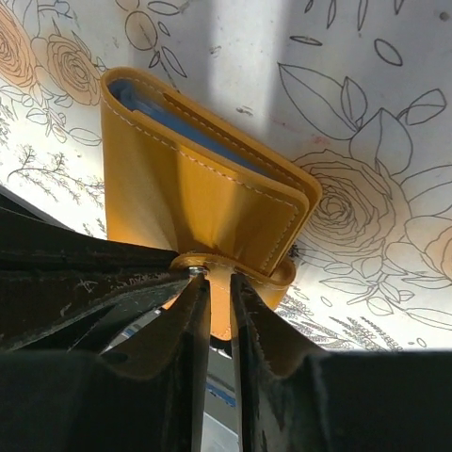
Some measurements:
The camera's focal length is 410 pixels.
**Which way does the wallet slide in the picture if it's pulled toward the light blue inner pocket, right or left?**
left

**If x increases rightward in the image, is the image x of the light blue inner pocket minus the image x of the wallet positive or negative?**
negative

